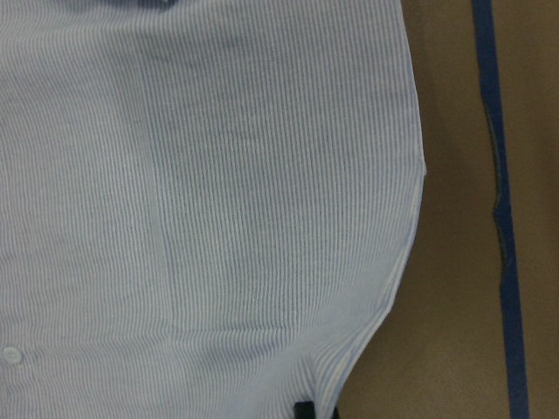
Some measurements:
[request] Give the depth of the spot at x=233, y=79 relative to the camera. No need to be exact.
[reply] approximately 0.22 m
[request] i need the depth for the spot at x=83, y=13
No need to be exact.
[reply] approximately 0.23 m
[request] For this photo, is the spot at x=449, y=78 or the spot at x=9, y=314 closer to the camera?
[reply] the spot at x=449, y=78
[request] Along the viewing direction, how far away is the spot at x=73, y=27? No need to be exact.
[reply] approximately 0.23 m
